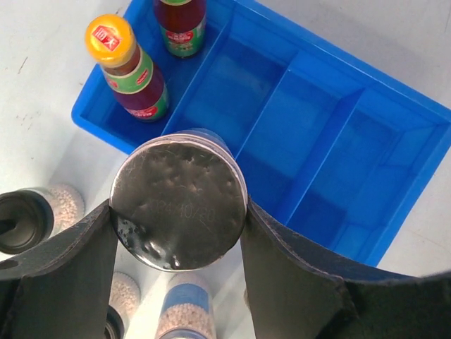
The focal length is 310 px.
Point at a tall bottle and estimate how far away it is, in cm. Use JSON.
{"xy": [183, 19], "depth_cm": 28.1}
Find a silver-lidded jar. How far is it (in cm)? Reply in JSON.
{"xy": [179, 197], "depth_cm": 12.3}
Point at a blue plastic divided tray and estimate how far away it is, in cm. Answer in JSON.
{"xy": [355, 183], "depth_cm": 38.2}
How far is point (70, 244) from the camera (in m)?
0.09
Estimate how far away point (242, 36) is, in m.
0.36
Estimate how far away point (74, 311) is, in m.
0.08
